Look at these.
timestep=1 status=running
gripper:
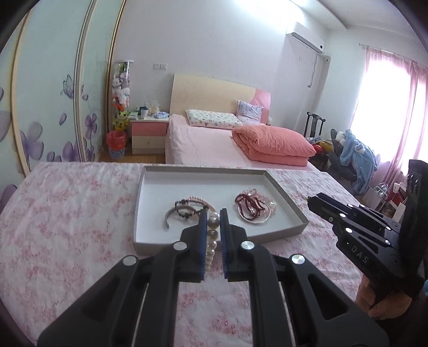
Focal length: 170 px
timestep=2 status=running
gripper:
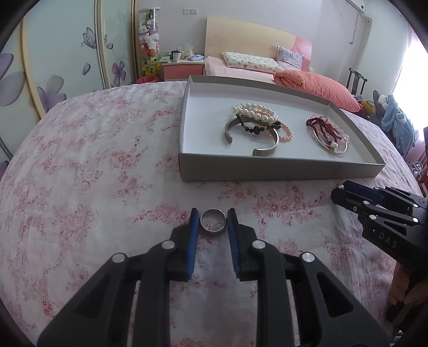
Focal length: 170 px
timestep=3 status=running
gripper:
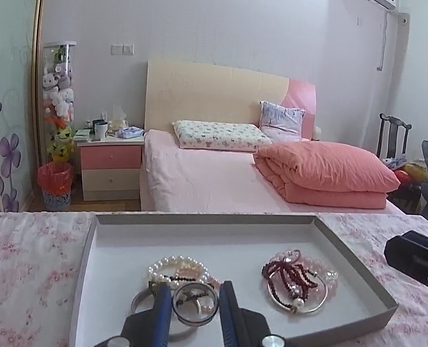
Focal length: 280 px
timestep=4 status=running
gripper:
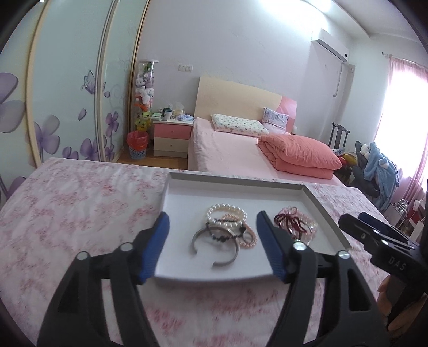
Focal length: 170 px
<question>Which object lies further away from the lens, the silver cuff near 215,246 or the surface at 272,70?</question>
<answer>the surface at 272,70</answer>
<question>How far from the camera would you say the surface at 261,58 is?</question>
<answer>176.8 cm</answer>
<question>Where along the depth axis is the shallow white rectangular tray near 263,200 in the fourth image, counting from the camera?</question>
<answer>34.1 cm</answer>
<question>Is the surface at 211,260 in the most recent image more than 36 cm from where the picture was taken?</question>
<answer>no</answer>
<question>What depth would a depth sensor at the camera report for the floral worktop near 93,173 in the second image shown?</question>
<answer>14.5 cm</answer>
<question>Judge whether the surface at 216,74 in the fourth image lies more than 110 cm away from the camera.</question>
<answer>yes</answer>
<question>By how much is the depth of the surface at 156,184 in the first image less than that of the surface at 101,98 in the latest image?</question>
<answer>71.5 cm</answer>
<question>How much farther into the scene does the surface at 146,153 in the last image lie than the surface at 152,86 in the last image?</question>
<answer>28.6 cm</answer>
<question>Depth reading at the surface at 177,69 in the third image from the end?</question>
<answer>150.6 cm</answer>
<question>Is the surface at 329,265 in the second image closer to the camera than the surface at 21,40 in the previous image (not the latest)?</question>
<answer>yes</answer>
